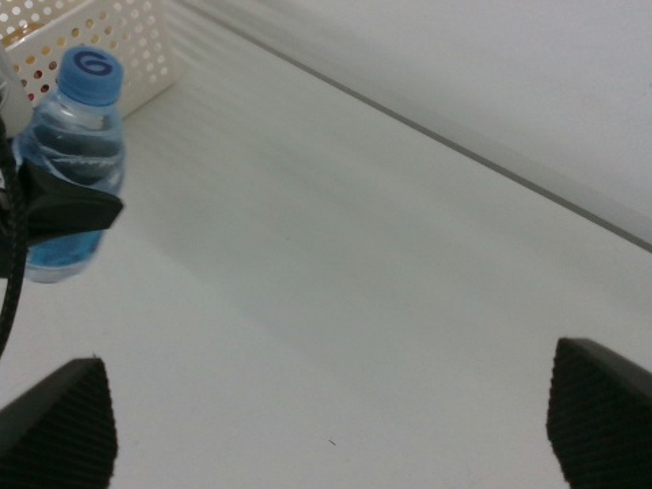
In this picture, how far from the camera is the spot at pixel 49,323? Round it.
49 cm
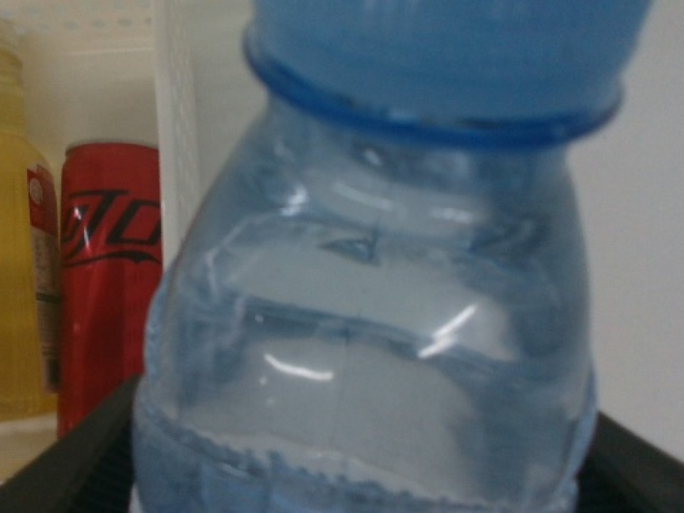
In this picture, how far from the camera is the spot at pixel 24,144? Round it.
31 cm
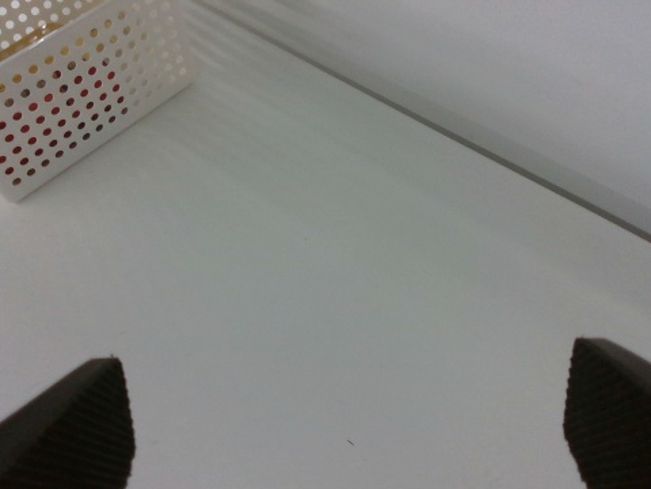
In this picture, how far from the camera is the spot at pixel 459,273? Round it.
53 cm
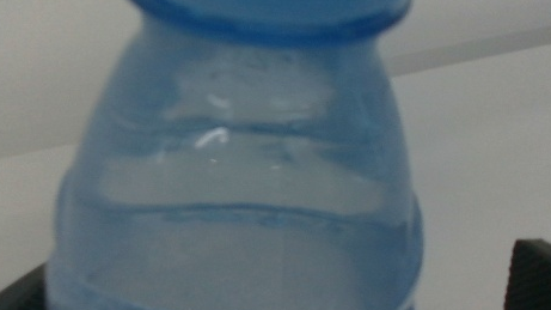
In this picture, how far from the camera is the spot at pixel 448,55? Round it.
42 cm
